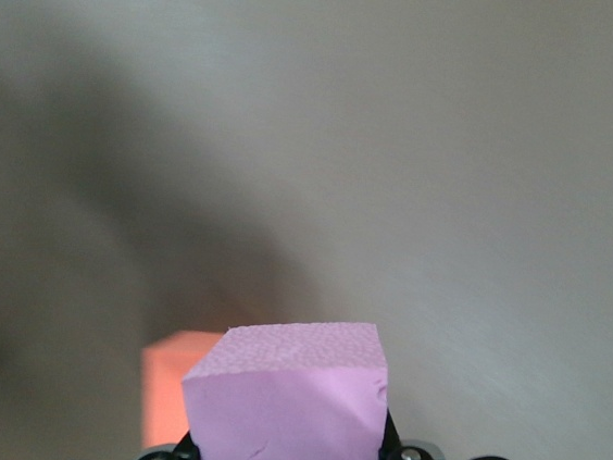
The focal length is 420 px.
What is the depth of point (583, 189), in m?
0.282
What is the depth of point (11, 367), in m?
0.288
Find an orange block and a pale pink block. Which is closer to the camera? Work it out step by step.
Orange block: pixel (166, 359), depth ≈ 23.1 cm
Pale pink block: pixel (285, 399), depth ≈ 11.9 cm
Compare the depths: 11.9 < 23.1
Closer: pale pink block
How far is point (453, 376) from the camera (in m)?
0.285
